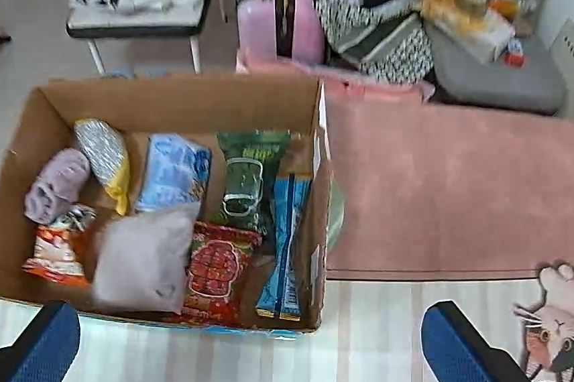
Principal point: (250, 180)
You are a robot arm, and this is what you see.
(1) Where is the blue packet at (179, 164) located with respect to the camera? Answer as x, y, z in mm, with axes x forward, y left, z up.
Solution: (463, 78, 23)
